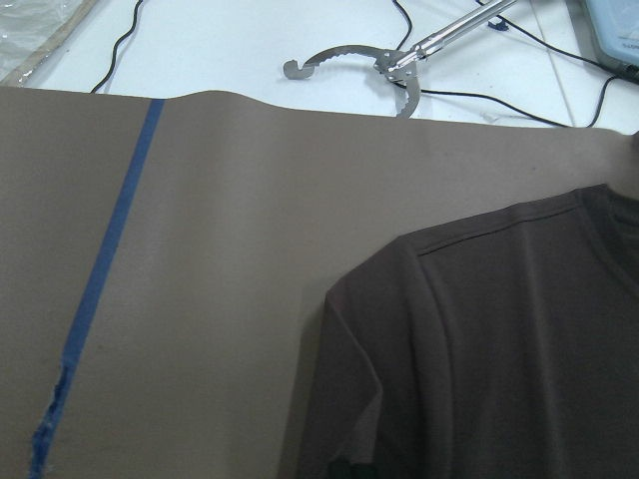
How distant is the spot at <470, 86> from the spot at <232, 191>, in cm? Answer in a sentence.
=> A string stretched from the spot at <232, 191> to the spot at <470, 86> would measure 36.2 centimetres.
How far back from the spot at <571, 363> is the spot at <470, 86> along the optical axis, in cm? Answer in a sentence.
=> From the viewpoint, the spot at <470, 86> is farther than the spot at <571, 363> by approximately 27.8 centimetres.
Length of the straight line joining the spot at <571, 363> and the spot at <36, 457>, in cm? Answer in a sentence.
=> Measured point to point, the spot at <571, 363> and the spot at <36, 457> are 28.3 centimetres apart.
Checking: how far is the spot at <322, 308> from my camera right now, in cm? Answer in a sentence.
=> Relative to the camera, the spot at <322, 308> sits at a depth of 27.0 centimetres.
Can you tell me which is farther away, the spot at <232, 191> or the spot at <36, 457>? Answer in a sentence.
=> Measured from the camera, the farther of the spot at <232, 191> and the spot at <36, 457> is the spot at <232, 191>.
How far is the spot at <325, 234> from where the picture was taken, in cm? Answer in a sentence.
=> The image puts the spot at <325, 234> at a depth of 29.7 centimetres.
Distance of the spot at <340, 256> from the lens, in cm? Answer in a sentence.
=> Measured from the camera, the spot at <340, 256> is 28.9 centimetres away.
